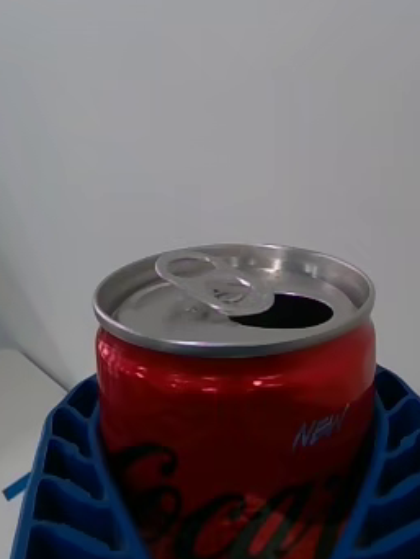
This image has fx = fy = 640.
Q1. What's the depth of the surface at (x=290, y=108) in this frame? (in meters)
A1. roughly 0.260 m

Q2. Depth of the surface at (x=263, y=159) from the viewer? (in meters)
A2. roughly 0.285 m

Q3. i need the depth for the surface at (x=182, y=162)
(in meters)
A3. roughly 0.330 m

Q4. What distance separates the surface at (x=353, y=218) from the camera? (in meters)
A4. roughly 0.260 m

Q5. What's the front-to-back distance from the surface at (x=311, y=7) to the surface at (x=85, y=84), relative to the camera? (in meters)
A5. roughly 0.137 m

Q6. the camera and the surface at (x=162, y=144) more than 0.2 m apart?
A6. yes

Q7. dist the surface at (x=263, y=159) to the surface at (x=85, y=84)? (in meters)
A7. roughly 0.139 m

